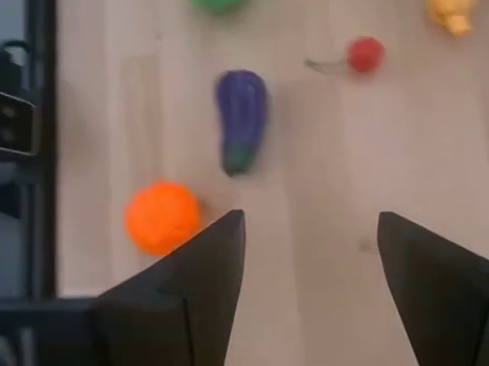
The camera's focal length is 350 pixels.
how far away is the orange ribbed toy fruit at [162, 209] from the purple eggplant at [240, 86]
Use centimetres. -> 9.7
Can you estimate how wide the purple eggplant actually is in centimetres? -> 3.0
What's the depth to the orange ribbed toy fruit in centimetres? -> 22.8
